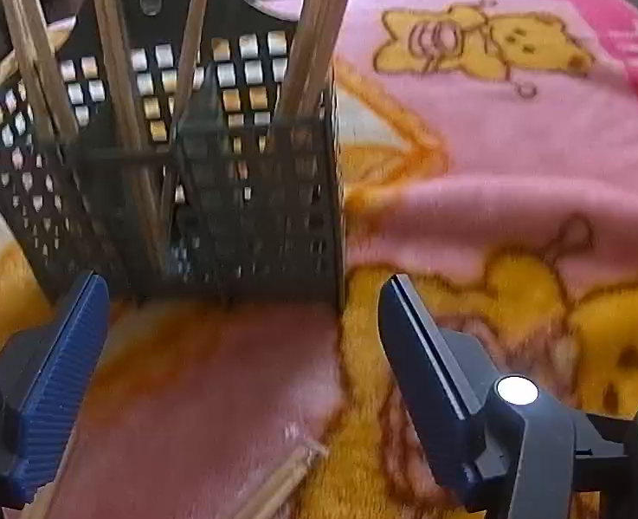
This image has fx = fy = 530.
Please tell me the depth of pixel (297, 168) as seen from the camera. 209 millimetres.
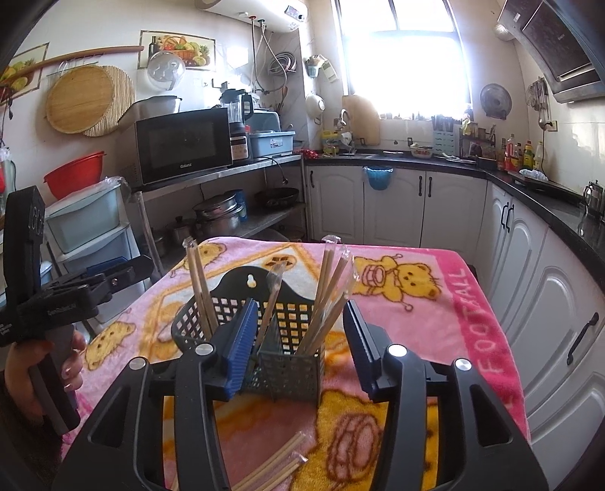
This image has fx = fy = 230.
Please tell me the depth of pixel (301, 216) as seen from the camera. 1755 millimetres.
